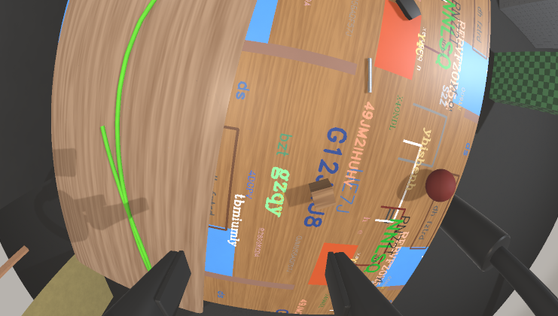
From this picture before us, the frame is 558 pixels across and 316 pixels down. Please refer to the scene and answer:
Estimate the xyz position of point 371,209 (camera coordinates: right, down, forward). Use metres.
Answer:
(0.105, 0.058, 0.233)

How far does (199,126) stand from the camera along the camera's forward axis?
0.672ft

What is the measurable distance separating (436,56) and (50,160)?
0.92 meters

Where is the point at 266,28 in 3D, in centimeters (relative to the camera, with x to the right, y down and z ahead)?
(-1.2, -11.7, 17.9)

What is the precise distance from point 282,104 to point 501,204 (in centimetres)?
203.6

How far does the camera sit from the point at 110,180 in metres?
0.22

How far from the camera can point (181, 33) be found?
177 millimetres

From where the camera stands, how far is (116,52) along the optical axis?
0.586ft

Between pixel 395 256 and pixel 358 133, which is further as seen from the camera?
pixel 395 256

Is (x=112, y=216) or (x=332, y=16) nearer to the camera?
(x=332, y=16)

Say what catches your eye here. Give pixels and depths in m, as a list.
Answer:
- ball (440, 185): 0.191 m
- cube (322, 194): 0.204 m
- plug (407, 4): 0.159 m

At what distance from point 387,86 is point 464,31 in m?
0.14

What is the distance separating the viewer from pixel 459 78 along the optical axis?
0.613ft

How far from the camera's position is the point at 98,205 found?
23.4 cm

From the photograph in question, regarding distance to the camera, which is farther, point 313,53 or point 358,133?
point 358,133

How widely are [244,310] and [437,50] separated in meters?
0.71

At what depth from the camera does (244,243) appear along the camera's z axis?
0.24m

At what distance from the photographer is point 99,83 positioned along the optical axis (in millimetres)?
188
